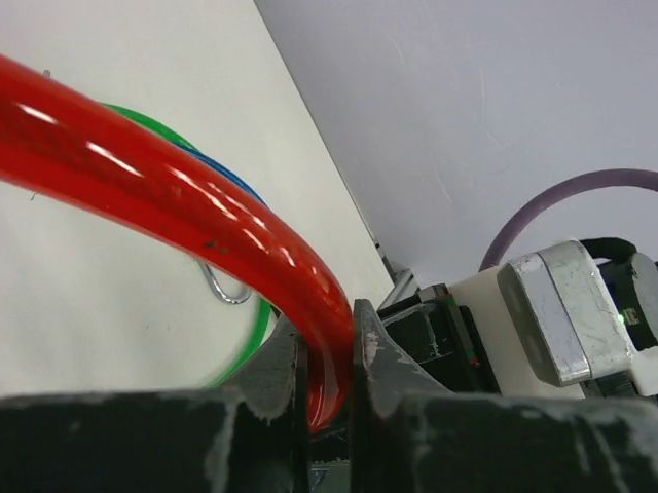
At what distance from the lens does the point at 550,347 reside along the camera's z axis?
0.134 m

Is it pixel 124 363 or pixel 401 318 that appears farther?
pixel 124 363

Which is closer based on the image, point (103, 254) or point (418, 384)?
point (418, 384)

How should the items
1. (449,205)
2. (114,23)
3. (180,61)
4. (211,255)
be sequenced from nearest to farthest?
1. (211,255)
2. (114,23)
3. (180,61)
4. (449,205)

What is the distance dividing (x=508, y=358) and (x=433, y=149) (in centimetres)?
66.4

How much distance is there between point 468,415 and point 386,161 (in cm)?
81.7

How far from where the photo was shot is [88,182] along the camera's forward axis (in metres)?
0.059

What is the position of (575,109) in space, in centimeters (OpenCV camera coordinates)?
(37.8, -21.1, 67.0)

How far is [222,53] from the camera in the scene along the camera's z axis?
2.070 ft

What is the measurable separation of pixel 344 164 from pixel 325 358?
0.793 meters

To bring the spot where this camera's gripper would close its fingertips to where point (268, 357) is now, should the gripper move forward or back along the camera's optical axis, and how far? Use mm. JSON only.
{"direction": "back", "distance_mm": 58}

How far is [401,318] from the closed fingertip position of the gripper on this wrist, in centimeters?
4.1

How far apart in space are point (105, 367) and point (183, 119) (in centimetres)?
29.5

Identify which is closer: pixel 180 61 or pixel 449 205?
pixel 180 61

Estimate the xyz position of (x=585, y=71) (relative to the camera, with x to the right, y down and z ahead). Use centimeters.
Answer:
(38.1, -26.1, 64.8)

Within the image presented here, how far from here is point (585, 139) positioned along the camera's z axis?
67.6 centimetres

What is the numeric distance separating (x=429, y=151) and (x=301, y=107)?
237mm

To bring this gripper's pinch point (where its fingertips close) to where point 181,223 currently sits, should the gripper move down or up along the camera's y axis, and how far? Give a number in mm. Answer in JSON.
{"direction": "up", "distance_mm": 23}

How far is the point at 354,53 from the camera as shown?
2.585 feet

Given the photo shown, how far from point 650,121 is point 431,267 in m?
0.416

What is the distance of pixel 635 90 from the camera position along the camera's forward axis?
2.064ft

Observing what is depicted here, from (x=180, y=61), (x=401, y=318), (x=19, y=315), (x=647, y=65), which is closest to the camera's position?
(x=401, y=318)

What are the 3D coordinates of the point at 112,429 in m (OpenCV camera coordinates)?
(-0.016, 0.014, 0.033)

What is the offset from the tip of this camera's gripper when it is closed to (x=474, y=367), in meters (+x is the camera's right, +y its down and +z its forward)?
(0.056, 0.028, 0.024)

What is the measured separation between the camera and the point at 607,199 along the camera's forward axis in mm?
693

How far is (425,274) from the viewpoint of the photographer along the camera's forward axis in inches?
34.16

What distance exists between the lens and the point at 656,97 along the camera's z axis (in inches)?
24.45
